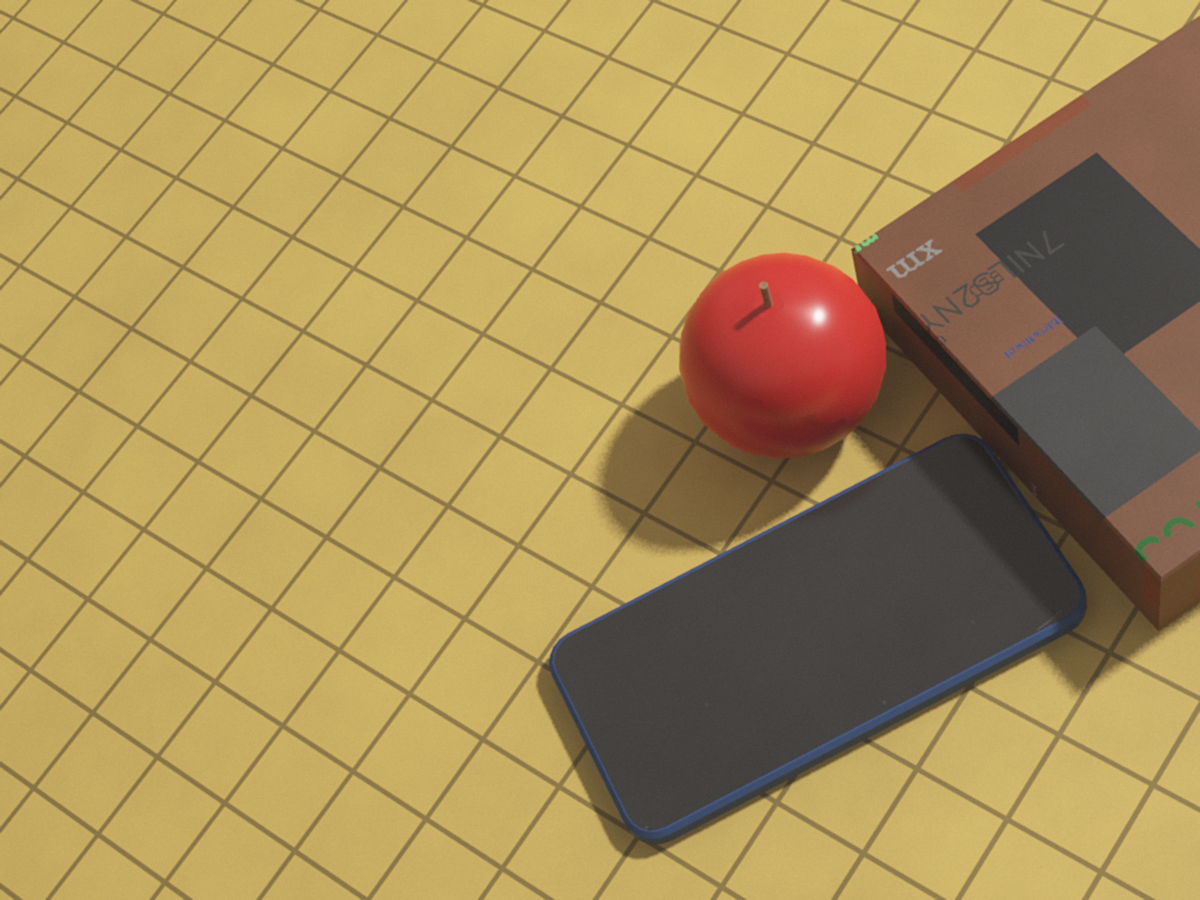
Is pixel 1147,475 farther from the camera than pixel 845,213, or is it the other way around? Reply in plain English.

It's pixel 845,213.

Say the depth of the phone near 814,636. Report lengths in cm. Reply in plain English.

Close to 59.6 cm.

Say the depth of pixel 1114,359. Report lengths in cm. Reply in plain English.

The depth is 58.9 cm.

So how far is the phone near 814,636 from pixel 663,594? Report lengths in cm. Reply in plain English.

Straight line: 4.8 cm.

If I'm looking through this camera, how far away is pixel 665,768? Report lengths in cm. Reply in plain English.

The depth is 58.6 cm.

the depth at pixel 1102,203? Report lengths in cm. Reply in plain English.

Pixel 1102,203 sits about 61.5 cm away.

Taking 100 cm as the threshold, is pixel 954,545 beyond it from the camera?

No

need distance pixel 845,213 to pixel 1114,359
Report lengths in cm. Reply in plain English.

It comes to 12.0 cm.

